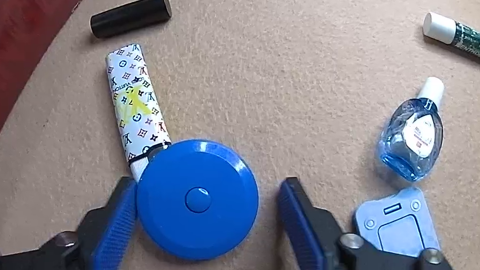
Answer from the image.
**Question:** Suppose the frame were flipped horizontally; would the round blue disc then be leftward of the small blue bottle at <409, 144>?
[A] no [B] yes
**Answer:** A

**Question:** Which direction, right or left in the image, do you nudge the small blue bottle at <409, 144> to move it nearer the patterned tube?
[A] left [B] right
**Answer:** A

**Question:** If the hand sits mid-frame, which side of it, right or left, has more room to spare because of the patterned tube?
[A] left [B] right
**Answer:** B

